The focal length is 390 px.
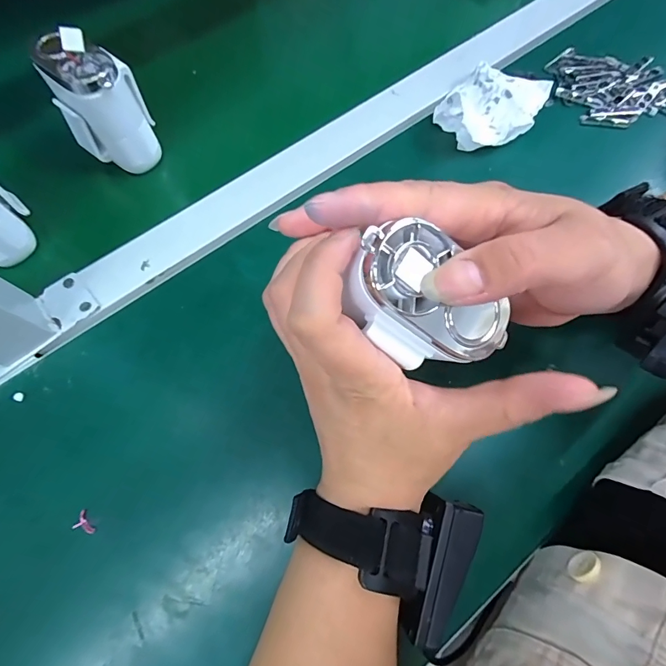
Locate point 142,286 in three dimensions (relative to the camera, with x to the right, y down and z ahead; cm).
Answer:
(-14.2, -3.5, 29.0)

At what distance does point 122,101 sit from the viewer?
0.28 meters

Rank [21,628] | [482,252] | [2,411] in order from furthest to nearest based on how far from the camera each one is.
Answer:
[2,411]
[21,628]
[482,252]

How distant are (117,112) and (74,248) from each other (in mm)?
121

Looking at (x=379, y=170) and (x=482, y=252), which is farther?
(x=379, y=170)

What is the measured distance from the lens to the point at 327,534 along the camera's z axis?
18.2cm

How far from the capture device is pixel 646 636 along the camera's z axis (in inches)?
5.97

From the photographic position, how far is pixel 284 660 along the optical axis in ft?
0.56

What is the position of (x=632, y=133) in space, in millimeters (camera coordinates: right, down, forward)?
(270, -180, 352)

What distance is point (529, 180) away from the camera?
13.22 inches

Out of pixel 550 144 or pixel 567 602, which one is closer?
pixel 567 602

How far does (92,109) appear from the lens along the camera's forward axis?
0.27 m

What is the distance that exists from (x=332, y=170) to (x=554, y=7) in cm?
31.3

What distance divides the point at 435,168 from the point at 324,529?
298 millimetres

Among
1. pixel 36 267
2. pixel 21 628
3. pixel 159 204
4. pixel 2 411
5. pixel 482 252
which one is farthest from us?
pixel 159 204

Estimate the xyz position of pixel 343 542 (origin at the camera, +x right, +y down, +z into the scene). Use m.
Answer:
(0.005, 0.095, 0.176)

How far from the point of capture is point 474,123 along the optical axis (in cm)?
35.0

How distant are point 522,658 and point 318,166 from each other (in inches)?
13.43

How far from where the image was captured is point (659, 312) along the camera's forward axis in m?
0.18

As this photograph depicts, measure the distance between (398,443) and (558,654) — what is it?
0.11 metres

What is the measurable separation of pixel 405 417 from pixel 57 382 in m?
0.25

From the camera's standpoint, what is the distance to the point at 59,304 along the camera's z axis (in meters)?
0.28
